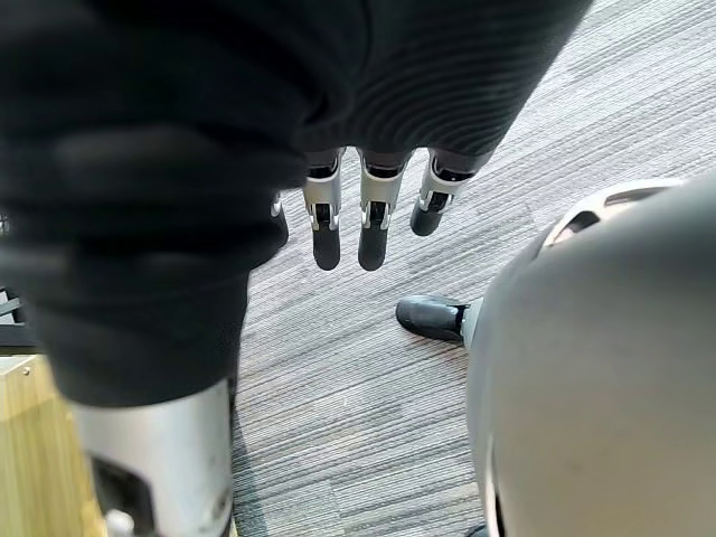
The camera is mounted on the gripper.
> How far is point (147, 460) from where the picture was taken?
about 5.3cm
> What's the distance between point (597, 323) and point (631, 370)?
about 1.6cm
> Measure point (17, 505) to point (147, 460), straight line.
about 45.8cm
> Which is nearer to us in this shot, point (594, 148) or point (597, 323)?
point (597, 323)
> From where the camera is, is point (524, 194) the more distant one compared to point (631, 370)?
yes
